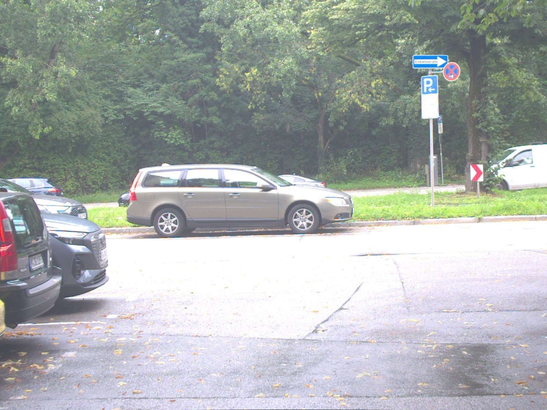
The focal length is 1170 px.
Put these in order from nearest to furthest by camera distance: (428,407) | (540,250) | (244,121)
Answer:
1. (428,407)
2. (540,250)
3. (244,121)

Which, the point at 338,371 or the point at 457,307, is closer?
the point at 338,371

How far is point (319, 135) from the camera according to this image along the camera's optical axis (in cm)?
7695

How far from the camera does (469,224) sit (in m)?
25.1

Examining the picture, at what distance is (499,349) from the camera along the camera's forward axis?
1001 centimetres

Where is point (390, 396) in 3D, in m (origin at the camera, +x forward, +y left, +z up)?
(8.39, -0.84, -1.37)

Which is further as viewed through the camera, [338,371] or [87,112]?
[87,112]

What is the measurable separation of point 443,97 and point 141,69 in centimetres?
1709

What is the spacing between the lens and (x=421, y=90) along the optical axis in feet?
205

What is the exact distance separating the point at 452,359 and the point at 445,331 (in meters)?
1.60

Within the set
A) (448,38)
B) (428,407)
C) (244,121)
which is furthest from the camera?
(244,121)

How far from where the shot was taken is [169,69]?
215ft

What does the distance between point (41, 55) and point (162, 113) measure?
6814mm

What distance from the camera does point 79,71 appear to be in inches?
2189

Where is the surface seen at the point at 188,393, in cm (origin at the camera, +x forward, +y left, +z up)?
(848, 61, -136)

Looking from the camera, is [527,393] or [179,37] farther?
[179,37]

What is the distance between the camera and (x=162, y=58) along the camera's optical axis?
6813cm

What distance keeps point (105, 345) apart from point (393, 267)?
22.5 ft

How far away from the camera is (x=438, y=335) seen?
11.2 metres

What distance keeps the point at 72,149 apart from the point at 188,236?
36.7m

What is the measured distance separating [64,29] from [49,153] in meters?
8.24

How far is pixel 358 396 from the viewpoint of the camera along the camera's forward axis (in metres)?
8.37

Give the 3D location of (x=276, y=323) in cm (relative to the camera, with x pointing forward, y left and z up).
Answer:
(1190, -3, -120)
